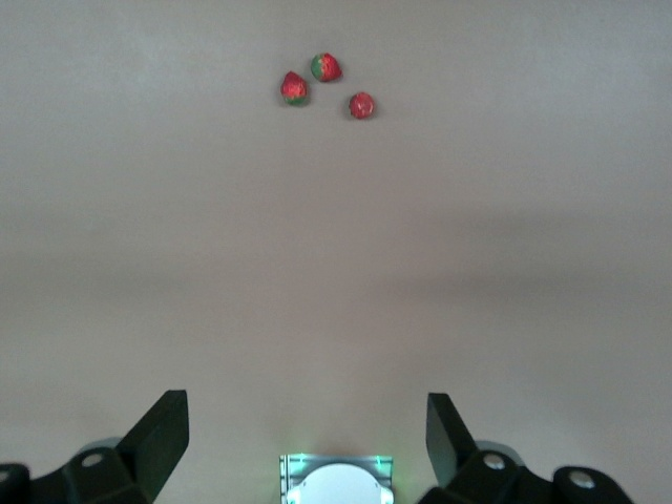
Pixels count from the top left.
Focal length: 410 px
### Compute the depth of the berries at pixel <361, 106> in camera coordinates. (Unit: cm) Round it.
49 cm

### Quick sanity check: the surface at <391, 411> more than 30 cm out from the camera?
Yes

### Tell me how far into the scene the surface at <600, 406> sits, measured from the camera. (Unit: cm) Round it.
67 cm

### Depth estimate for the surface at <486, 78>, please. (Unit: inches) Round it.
20 in

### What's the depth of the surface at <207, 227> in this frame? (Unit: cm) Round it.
57 cm

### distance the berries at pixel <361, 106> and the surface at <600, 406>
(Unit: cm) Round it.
62 cm

